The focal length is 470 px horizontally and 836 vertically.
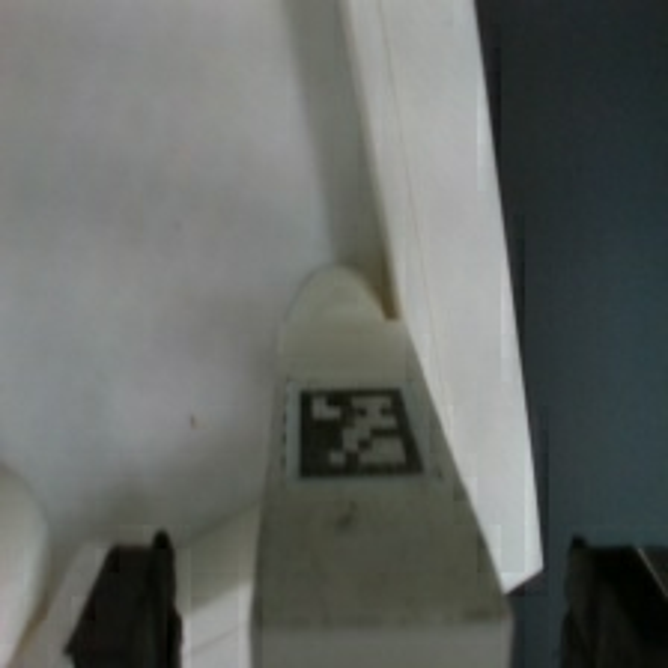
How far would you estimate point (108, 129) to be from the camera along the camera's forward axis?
5.14 inches

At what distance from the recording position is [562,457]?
15.9 centimetres

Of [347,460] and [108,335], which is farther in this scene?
[108,335]

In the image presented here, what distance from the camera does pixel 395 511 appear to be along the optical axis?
0.223 feet

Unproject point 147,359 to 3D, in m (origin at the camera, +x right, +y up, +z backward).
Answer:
(-0.057, -0.005, -0.142)

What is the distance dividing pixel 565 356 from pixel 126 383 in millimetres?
138

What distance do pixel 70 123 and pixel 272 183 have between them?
56mm

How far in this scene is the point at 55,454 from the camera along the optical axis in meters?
0.145

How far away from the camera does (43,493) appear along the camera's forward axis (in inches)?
5.79

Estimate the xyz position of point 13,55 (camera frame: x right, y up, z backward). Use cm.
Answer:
(-8.7, 4.1, -12.6)

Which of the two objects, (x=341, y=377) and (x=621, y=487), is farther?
(x=621, y=487)

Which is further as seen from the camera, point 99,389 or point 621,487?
point 621,487

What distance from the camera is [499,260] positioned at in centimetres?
11.7

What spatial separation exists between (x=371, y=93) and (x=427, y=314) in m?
0.033

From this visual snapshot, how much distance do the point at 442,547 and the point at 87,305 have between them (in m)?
0.117

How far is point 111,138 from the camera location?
13.1 centimetres

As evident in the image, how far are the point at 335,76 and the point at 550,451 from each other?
0.099 m

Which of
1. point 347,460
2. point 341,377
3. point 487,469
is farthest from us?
point 487,469

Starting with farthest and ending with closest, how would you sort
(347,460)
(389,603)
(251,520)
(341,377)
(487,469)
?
1. (251,520)
2. (487,469)
3. (341,377)
4. (347,460)
5. (389,603)

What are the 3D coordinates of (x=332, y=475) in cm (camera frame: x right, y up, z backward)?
(-0.1, -1.3, -7.4)

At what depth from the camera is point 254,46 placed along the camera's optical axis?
129mm

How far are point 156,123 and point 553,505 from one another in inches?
5.66

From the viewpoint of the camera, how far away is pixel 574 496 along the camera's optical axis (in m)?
0.162
